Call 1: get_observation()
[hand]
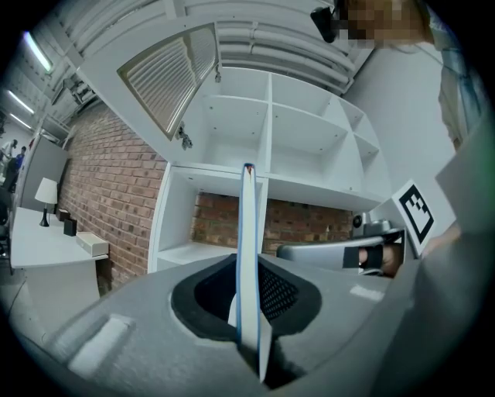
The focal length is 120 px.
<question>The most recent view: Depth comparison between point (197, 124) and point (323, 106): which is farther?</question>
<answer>point (323, 106)</answer>
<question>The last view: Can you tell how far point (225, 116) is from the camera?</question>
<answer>about 474mm</answer>
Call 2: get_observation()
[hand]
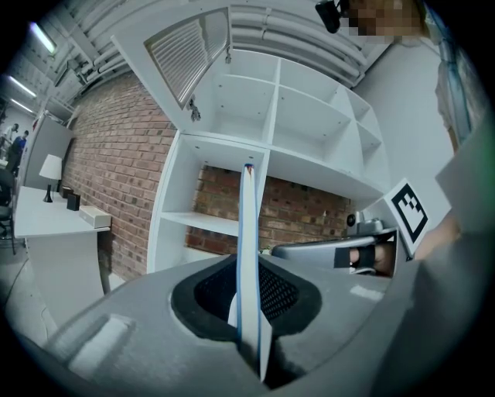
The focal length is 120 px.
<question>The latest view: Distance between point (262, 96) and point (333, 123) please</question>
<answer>about 387mm</answer>
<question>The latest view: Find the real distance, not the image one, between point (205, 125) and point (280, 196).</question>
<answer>about 530mm</answer>
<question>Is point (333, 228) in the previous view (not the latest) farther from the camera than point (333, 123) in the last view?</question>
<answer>yes</answer>
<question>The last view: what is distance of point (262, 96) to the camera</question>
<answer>about 434mm</answer>
